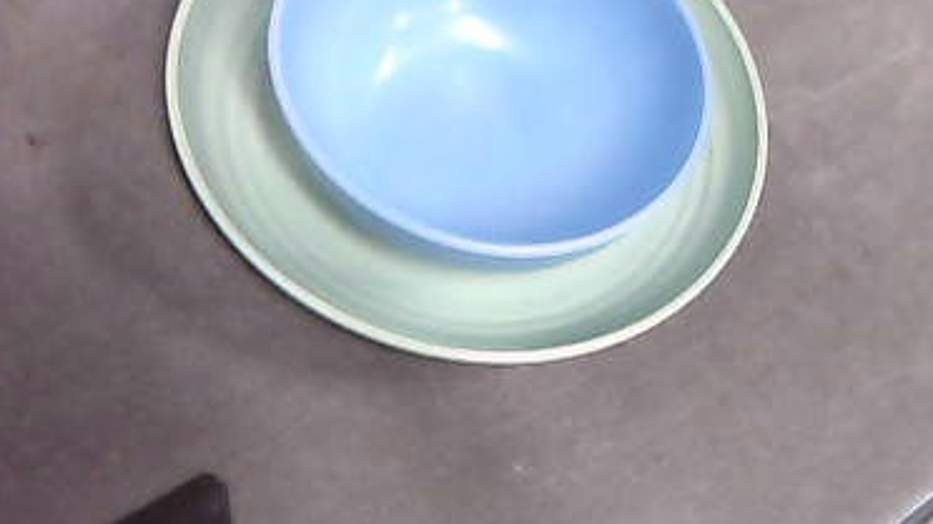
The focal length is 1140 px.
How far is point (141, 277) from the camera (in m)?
0.349
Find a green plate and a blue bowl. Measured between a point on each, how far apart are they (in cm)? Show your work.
Green plate: at (420, 302), depth ≈ 35.7 cm
Blue bowl: at (492, 68), depth ≈ 40.8 cm
Gap across the image ≈ 8.2 cm
Depth gap = 40.8 − 35.7 = 5.1 cm
Total distance = √(gap across the image² + depth gap²) = √(8.2² + 5.1²) = 9.7 cm
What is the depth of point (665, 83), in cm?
39.3
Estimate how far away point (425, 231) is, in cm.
33.0
